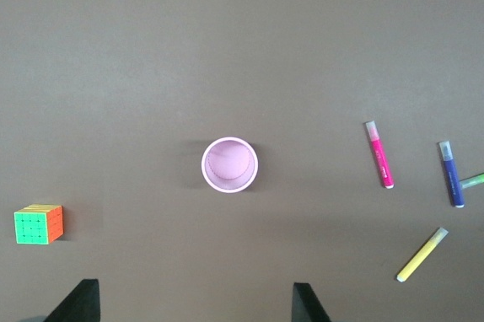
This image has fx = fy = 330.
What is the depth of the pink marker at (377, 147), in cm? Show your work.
Real size ≈ 13.2 cm
Opposite edges: (369, 121), (390, 188)
Apparent size = √((390 − 369)² + (188 − 121)²) = 70 px
Distance from the camera = focal length × real size ÷ apparent size = 330 × 13.2 ÷ 70 = 62.2 cm
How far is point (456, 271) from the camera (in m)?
0.640
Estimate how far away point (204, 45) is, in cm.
58.6
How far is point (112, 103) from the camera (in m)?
0.607
